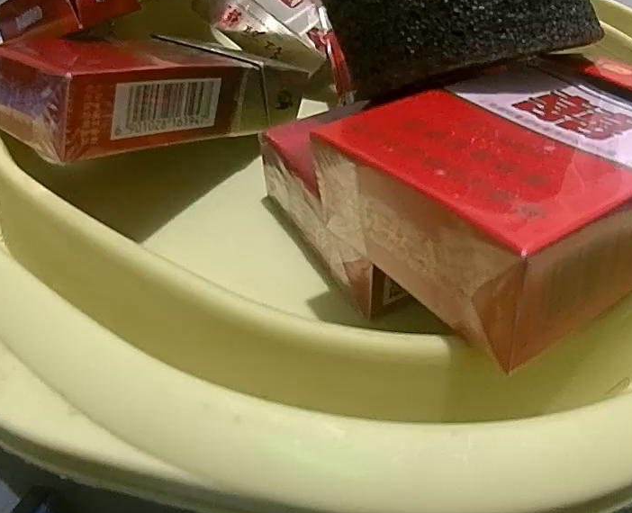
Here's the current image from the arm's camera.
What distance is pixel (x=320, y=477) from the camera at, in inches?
approximately 2 inches

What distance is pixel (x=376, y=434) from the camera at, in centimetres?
approximately 6 centimetres

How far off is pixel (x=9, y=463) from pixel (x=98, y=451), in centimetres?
approximately 6 centimetres

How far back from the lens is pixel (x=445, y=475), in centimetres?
approximately 6 centimetres

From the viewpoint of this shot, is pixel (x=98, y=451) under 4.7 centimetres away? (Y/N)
N

